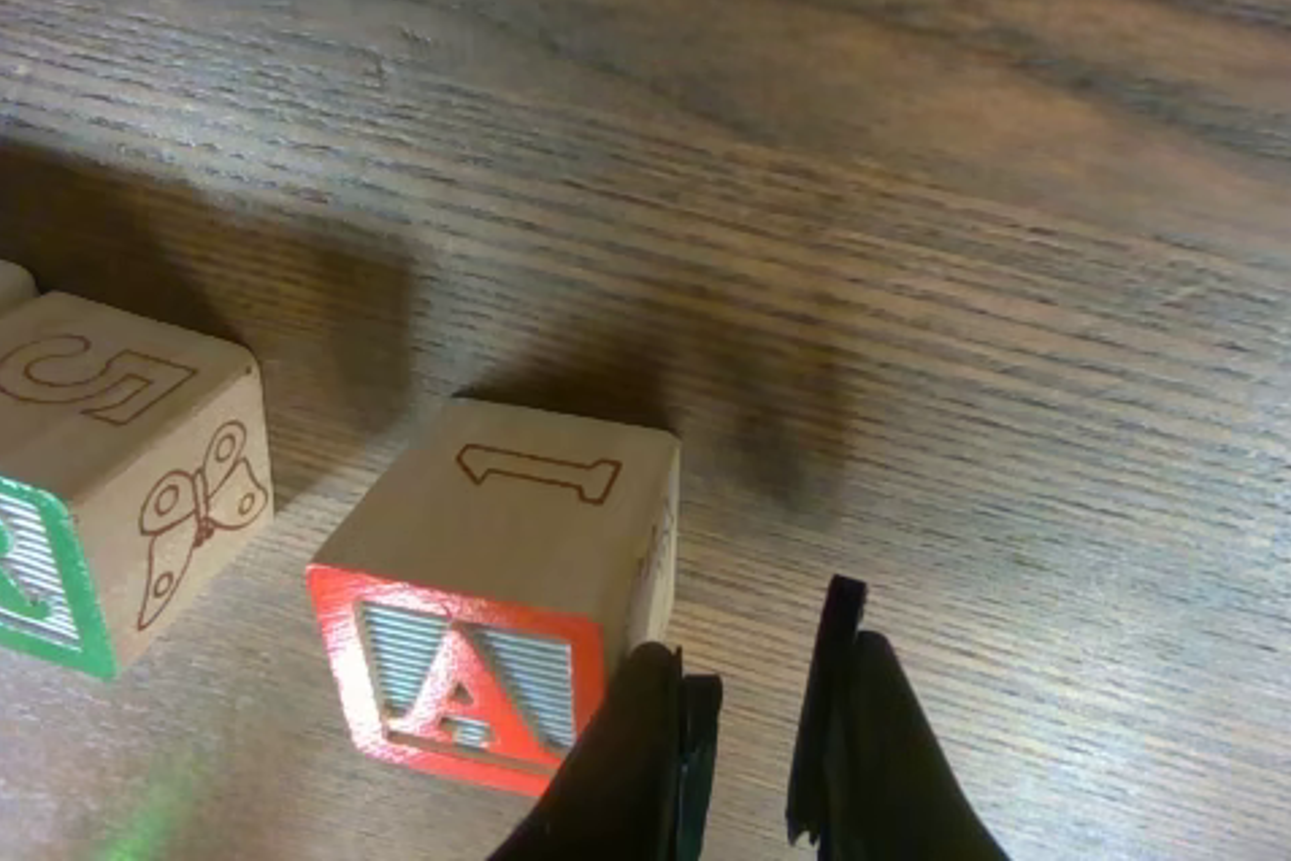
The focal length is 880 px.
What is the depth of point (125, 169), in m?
0.10
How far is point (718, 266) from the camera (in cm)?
9.1
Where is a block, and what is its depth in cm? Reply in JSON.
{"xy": [491, 572], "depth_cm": 8.7}
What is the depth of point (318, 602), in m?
0.09
